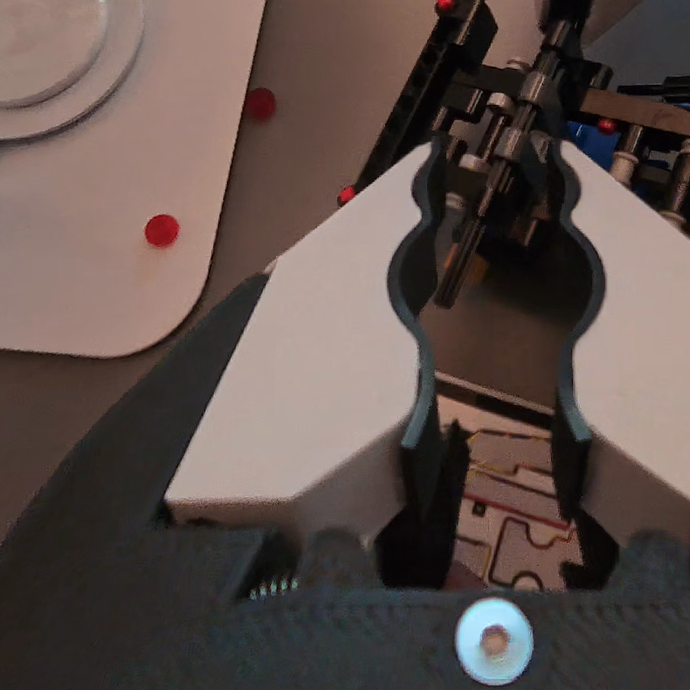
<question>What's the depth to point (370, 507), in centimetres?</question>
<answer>7.6</answer>
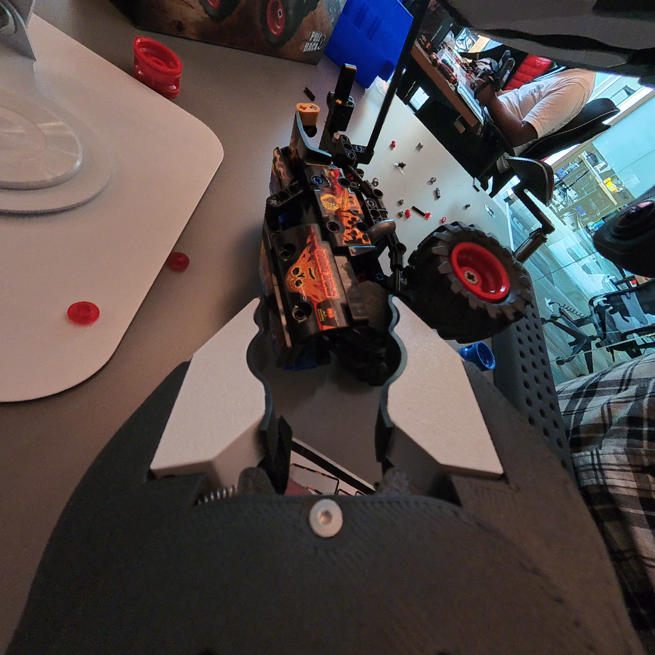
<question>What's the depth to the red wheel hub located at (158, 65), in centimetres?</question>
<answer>19.9</answer>
